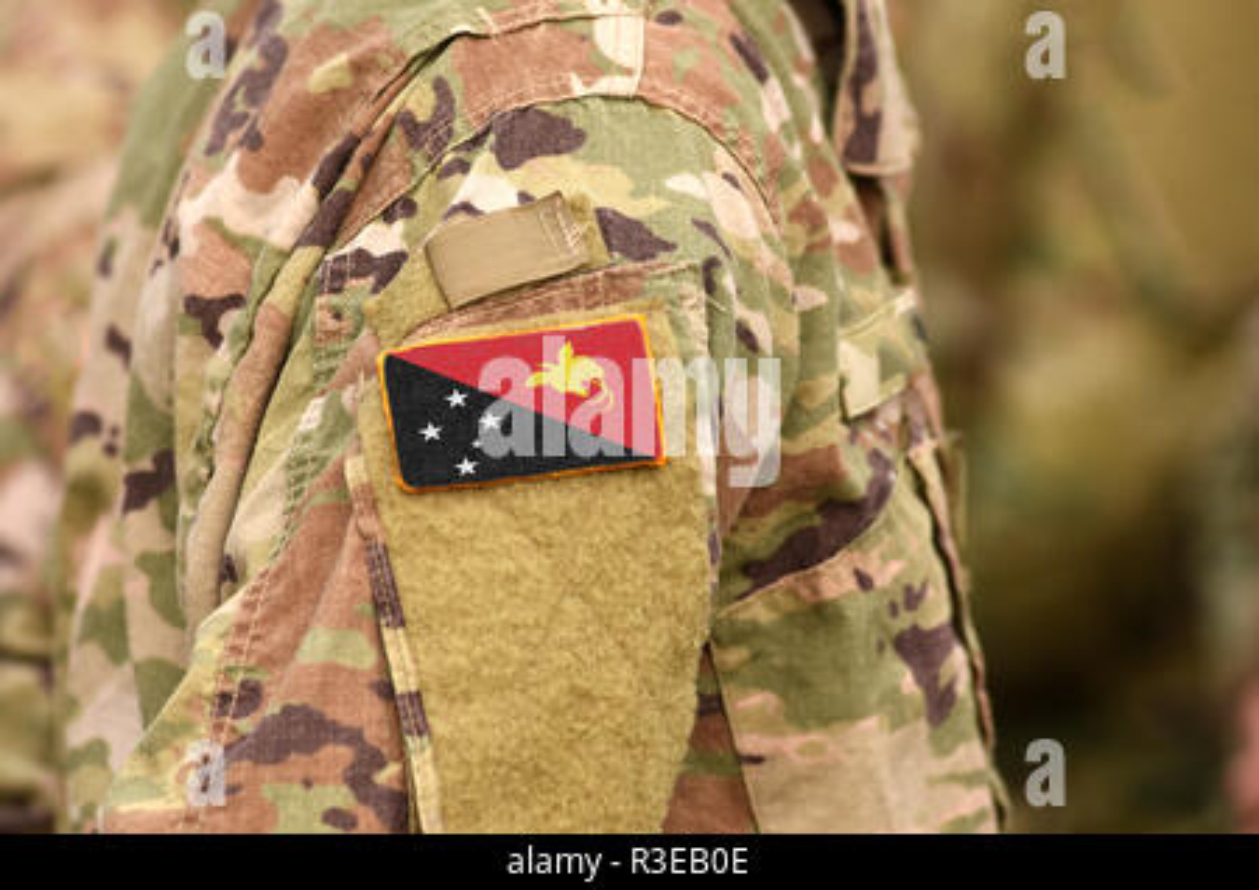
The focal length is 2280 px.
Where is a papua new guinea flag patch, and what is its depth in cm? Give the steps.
Position in the image: (524, 404)
Edges: (390, 421), (656, 390)
Apparent span = √((656 - 390)² + (421 - 390)²) = 268 px
Physical span ≈ 7.6 cm
Distance from the camera = focal length × physical span / apparent span = 2280 × 7.6 / 268 = 64.7 cm
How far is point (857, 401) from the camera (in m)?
0.783
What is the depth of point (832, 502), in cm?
77.3
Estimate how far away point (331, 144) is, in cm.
70.7
